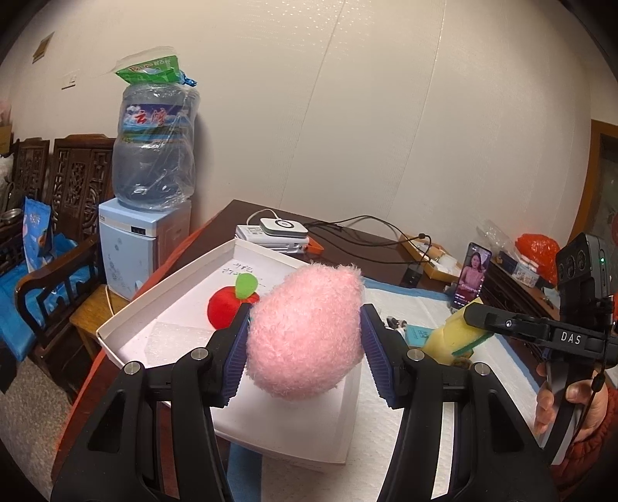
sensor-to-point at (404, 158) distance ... 30.0 inches
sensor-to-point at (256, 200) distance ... 32.5 inches
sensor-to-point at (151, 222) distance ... 22.1 inches
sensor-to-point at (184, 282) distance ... 11.7 inches
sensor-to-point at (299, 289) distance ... 4.1 inches
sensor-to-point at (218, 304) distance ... 10.0 inches
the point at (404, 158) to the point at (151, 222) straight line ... 33.6 inches
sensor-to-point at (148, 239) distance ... 22.5 inches
